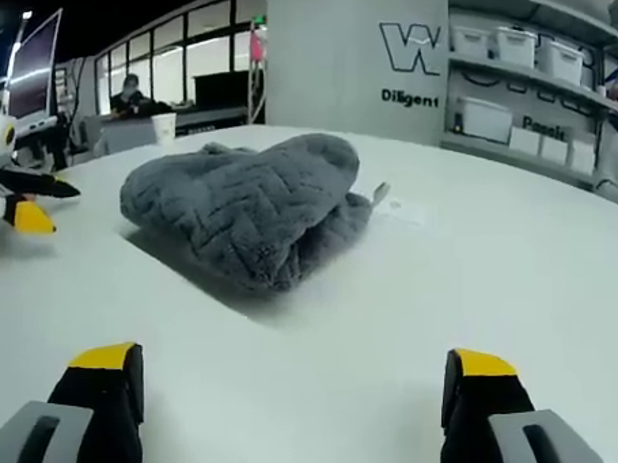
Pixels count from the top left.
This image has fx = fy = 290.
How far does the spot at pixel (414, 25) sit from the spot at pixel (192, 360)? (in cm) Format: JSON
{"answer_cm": 271.8}
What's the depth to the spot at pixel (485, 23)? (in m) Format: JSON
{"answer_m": 1.541}
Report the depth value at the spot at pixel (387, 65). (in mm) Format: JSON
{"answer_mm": 2156}
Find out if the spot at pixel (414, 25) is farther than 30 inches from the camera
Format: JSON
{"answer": true}
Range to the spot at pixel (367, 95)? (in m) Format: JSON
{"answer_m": 2.342}
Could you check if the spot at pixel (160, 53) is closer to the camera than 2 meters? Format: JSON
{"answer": false}
